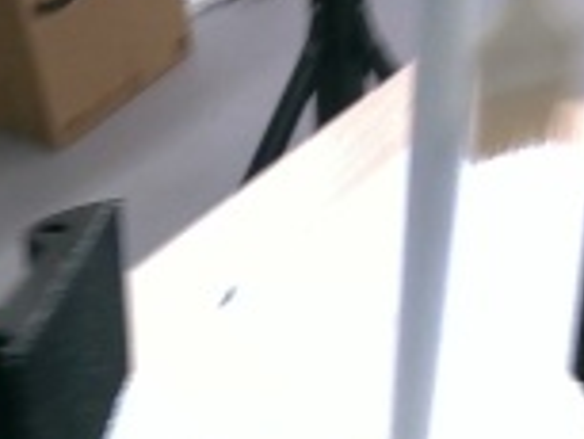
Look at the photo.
What's the camera's distance to point (265, 364)? Use millimeters. About 463 millimetres.
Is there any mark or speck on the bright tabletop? Yes, a small dark speck.
How far does the camera sit from the pole located at (440, 108)? Use millimeters. About 280 millimetres.
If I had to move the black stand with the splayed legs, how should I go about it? Grip its central column and lift upright.
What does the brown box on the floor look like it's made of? It looks like it's made of cardboard.
